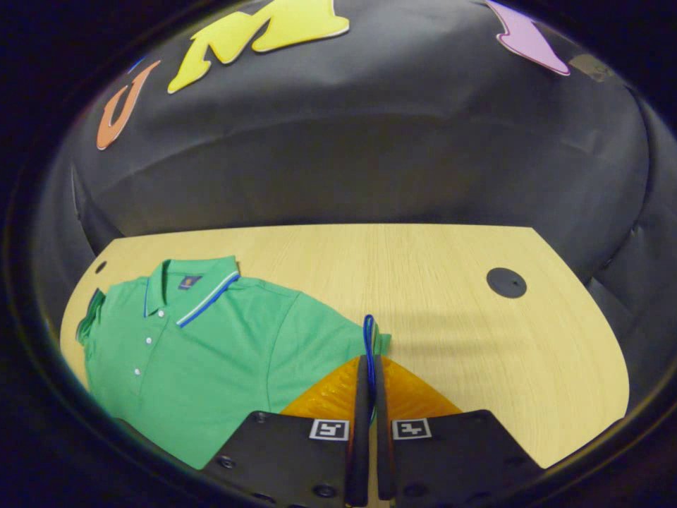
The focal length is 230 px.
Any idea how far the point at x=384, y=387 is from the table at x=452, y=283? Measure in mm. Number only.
173

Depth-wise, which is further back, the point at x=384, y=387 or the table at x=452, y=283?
table at x=452, y=283

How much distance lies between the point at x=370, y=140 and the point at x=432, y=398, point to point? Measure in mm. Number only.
310

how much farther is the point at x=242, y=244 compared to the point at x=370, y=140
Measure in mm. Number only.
70

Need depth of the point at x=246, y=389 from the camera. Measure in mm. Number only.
144

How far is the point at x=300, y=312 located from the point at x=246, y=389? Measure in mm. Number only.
101

